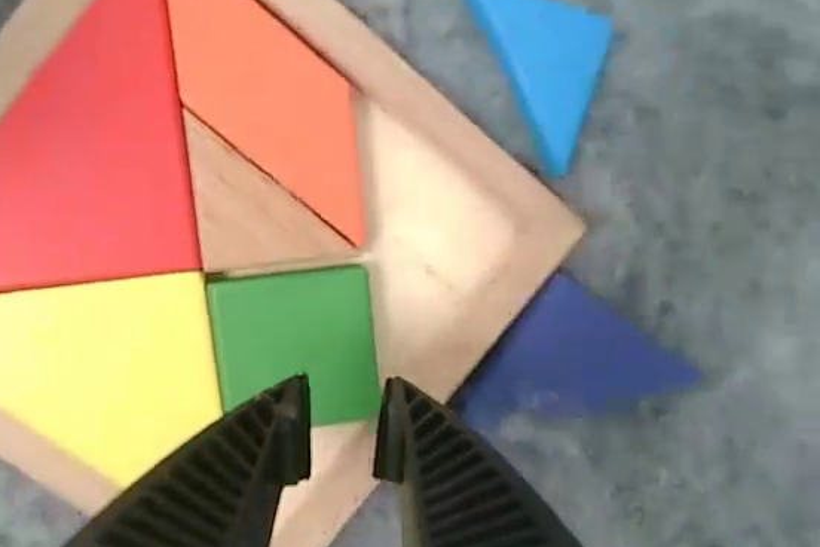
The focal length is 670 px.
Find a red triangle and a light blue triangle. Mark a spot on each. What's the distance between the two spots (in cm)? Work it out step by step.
Red triangle: at (77, 171), depth ≈ 14.4 cm
Light blue triangle: at (545, 54), depth ≈ 14.7 cm
Gap across the image ≈ 10.5 cm
Depth gap = 14.7 - 14.4 = 0.3 cm
Total distance = √(gap across the image² + depth gap²) = √(10.5² + 0.3²) = 10.5 cm
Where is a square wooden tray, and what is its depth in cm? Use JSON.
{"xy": [440, 240], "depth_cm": 15.8}
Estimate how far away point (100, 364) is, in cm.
14.8
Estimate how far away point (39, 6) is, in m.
0.140
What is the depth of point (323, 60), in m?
0.148
